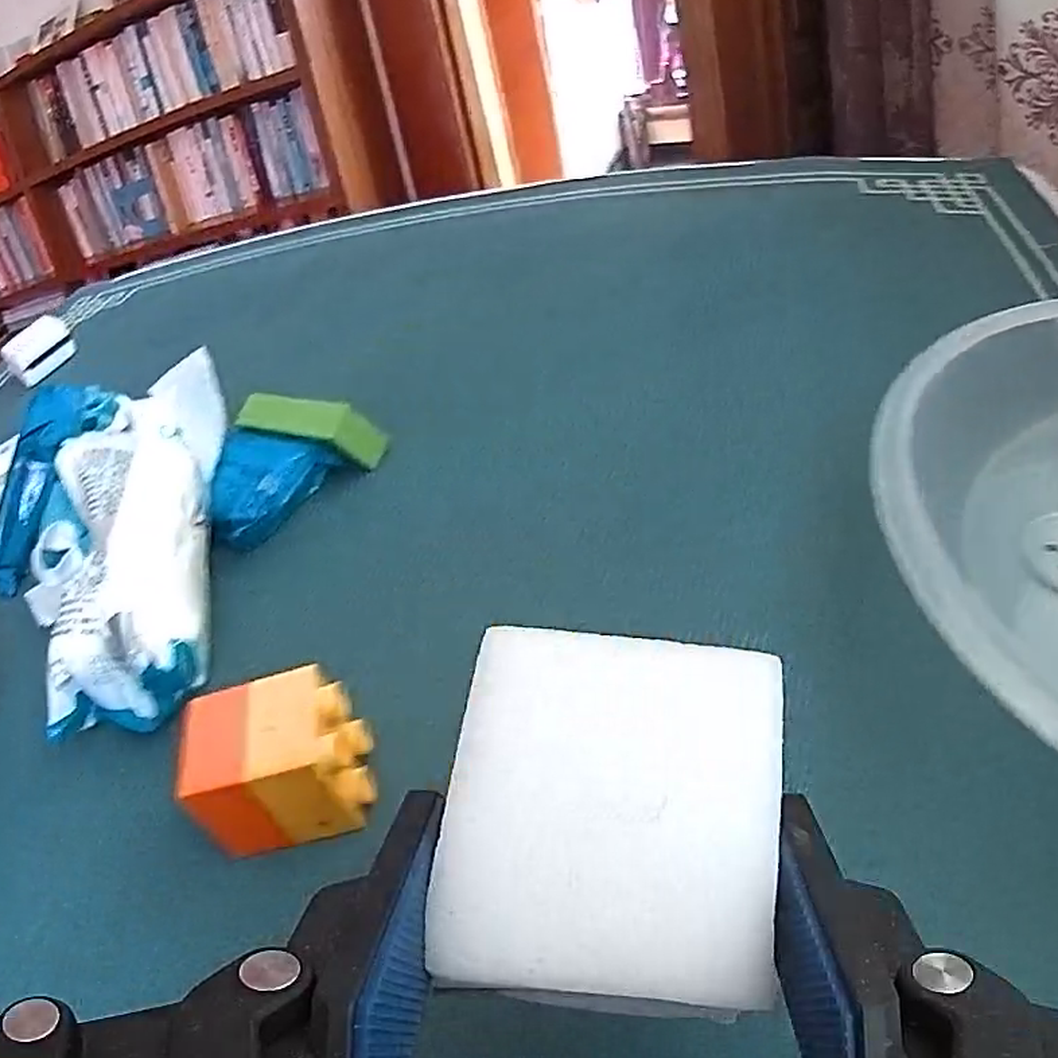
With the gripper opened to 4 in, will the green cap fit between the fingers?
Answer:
I don't see the green cap anywhere in the frame.
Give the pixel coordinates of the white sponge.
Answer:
<613, 815>
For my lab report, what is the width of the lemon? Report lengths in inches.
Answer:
There isn't a lemon in this view.
